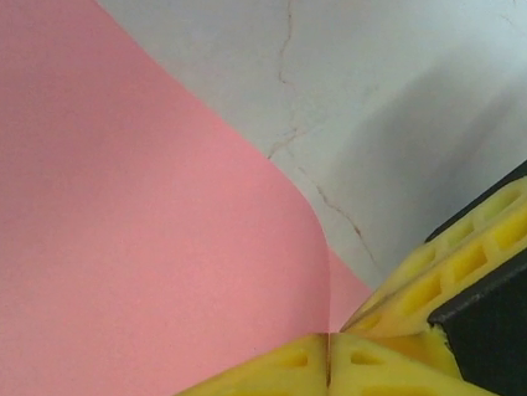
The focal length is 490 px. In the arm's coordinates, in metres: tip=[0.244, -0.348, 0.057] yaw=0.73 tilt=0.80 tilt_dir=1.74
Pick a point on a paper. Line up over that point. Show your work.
Paper: pixel (118, 252)
Where the gripper would land: (254, 338)
Gap right in the picture ~ -0.035 m
Gap up in the picture ~ 0.022 m
Picture right, in the arm's axes = (cos(yaw), sin(yaw)) = (cos(0.73), sin(0.73)) = (0.745, 0.667)
Picture up, in the arm's axes = (-sin(yaw), cos(yaw)) = (-0.667, 0.745)
Move = gap right * picture right + gap up * picture up = -0.035 * (0.745, 0.667) + 0.022 * (-0.667, 0.745) = (-0.041, -0.007) m
Goal = tip + move = (0.244, -0.348) + (-0.041, -0.007) = (0.203, -0.355) m
Length of the move = sqrt((-0.041)**2 + (-0.007)**2) = 0.042 m
Lined up before moving (within 0.02 m)? 0.042 >= 0.02, so no
